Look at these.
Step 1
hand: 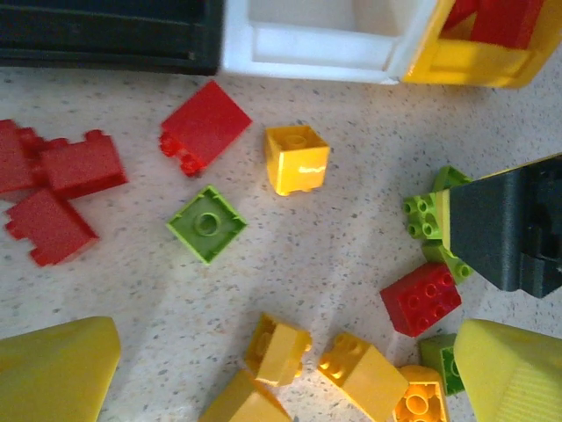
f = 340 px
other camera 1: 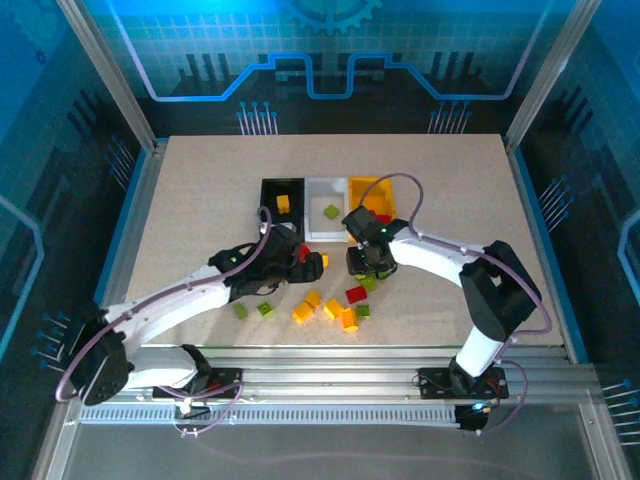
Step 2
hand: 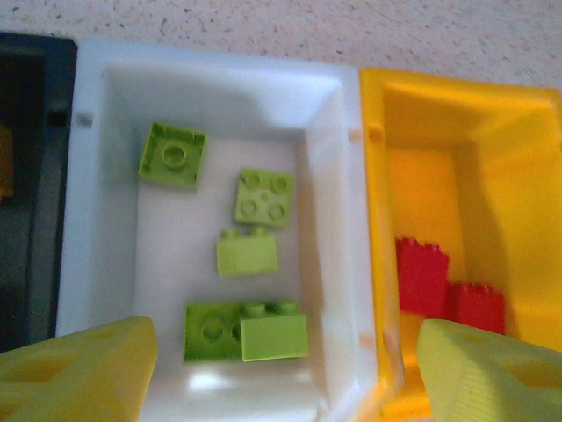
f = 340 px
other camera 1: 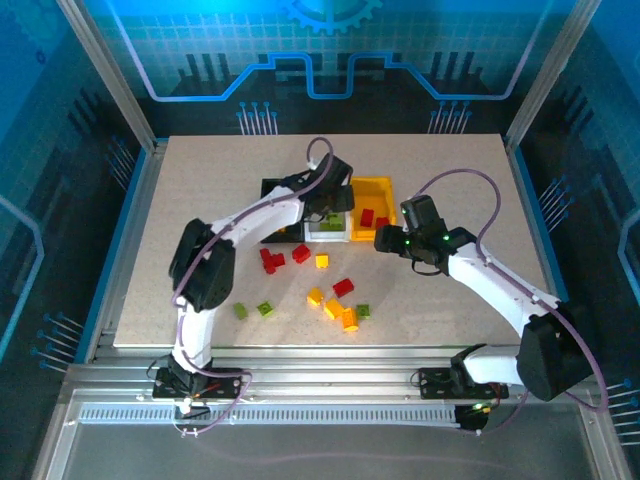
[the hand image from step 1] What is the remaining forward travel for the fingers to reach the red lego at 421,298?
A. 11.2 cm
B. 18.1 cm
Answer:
A.
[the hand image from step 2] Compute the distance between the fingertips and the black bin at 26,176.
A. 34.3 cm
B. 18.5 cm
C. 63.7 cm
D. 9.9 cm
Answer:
B.
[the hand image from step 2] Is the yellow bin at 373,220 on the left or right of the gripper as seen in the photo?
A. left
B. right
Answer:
B.
